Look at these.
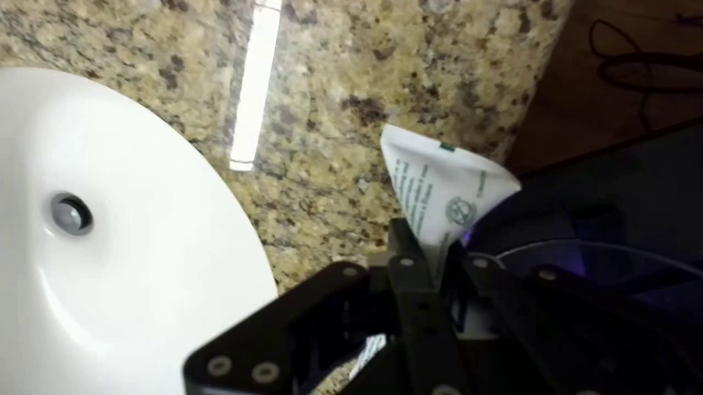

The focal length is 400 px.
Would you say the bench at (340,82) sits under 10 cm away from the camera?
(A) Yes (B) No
B
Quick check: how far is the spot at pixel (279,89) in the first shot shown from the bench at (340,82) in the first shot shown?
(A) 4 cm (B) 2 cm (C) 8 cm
A
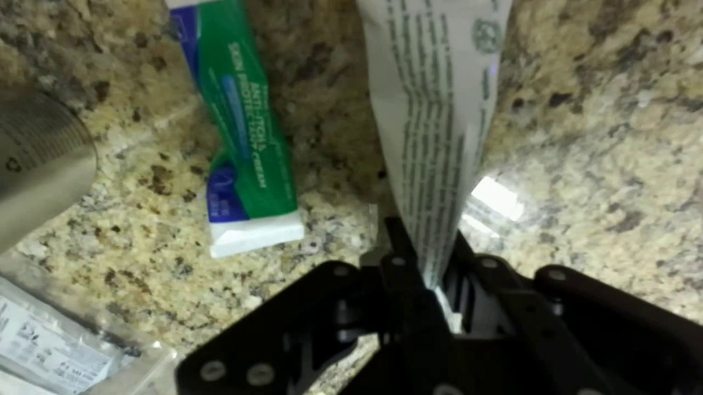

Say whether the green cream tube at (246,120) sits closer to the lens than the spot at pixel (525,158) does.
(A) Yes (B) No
A
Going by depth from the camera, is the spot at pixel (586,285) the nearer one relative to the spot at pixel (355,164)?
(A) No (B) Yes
B
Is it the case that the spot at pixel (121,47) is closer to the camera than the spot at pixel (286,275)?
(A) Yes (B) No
A
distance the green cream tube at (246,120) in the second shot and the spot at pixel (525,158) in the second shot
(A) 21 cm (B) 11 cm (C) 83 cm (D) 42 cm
B
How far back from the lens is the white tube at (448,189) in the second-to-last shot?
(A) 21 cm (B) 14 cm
B
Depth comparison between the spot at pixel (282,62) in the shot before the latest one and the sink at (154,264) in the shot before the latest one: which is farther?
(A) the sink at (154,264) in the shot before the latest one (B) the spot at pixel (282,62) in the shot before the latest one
A
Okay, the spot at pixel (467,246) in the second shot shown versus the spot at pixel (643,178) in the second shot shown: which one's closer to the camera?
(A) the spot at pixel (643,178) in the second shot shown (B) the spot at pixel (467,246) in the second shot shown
B
